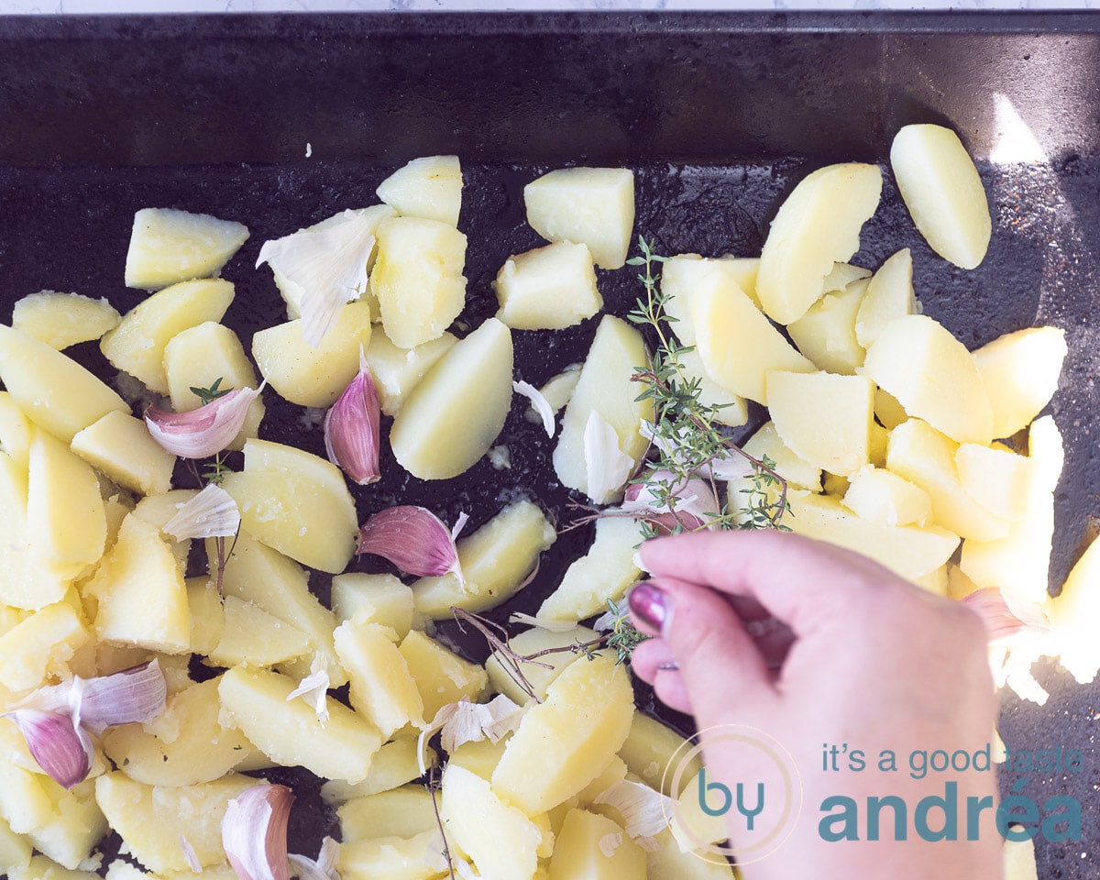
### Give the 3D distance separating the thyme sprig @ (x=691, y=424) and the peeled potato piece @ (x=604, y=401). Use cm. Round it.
Straight line: 3 cm.

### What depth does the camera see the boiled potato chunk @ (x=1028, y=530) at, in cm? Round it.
Maybe 34 cm.

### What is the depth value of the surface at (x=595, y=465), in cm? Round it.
I'd estimate 34 cm.

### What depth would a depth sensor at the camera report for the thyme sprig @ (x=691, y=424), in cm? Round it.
Roughly 33 cm.

